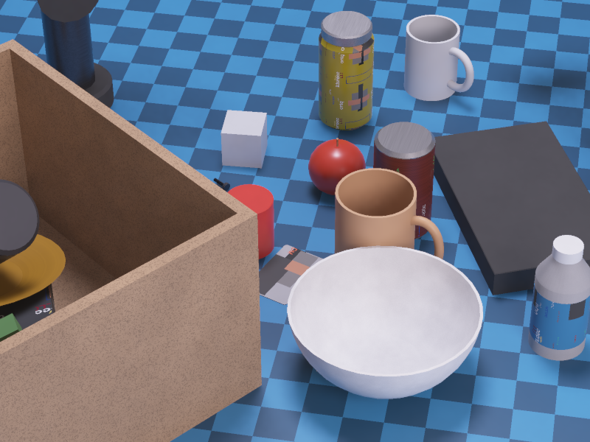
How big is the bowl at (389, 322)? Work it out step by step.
True span ≈ 19.0 cm
Endpoints: (289, 322), (481, 322)
Span in the image = 481 − 289 = 192 px
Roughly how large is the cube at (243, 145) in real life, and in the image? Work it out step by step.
True span ≈ 6.4 cm
Endpoints: (242, 166), (246, 111)
Span in the image = √((246 − 242)² + (166 − 111)²) = 55 px
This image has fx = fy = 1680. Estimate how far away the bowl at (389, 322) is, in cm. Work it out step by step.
Distance = focal length × true span / span in the image = 1680 × 19.0 / 192 = 166.2 cm
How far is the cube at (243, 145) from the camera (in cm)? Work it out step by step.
Distance = focal length × true span / span in the image = 1680 × 6.4 / 55 = 195.5 cm
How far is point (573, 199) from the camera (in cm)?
186.5
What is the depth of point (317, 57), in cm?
214.7
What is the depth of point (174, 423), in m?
1.61
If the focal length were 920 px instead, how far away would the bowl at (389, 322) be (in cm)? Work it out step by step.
Distance = focal length × true span / span in the image = 920 × 19.0 / 192 = 91.0 cm
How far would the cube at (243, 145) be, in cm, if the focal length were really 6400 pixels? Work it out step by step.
Distance = focal length × true span / span in the image = 6400 × 6.4 / 55 = 744.7 cm
